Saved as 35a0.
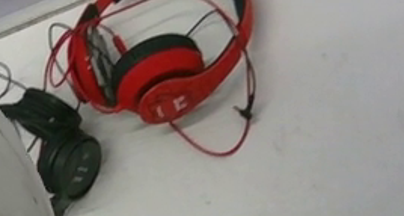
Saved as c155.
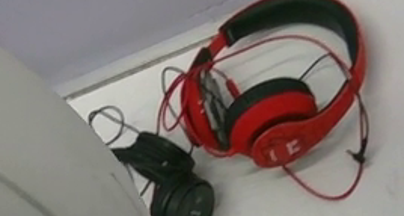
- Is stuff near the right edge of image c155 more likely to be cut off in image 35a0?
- no
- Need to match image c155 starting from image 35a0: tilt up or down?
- up
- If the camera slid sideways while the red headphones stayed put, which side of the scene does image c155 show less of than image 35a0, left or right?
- right
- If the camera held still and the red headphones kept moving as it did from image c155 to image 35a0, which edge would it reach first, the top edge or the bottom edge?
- the top edge
